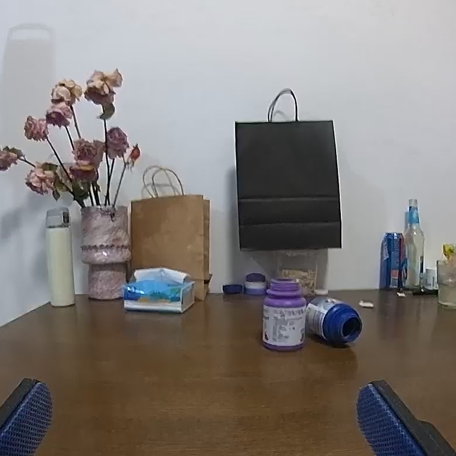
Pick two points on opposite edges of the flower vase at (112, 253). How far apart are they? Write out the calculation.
Physical span ~ 12.2 cm
Opposite edges: (81, 253), (130, 253)
Span in the image = 130 - 81 = 49 px
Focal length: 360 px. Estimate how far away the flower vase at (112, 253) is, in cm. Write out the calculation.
Distance from the camera = focal length * physical span / span in the image = 360 * 12.2 / 49 = 89.6 cm
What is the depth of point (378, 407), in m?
0.092
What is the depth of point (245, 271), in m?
0.984
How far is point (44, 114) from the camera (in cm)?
93.3
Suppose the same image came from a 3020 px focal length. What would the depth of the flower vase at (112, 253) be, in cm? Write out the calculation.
Distance from the camera = focal length * physical span / span in the image = 3020 * 12.2 / 49 = 751.9 cm
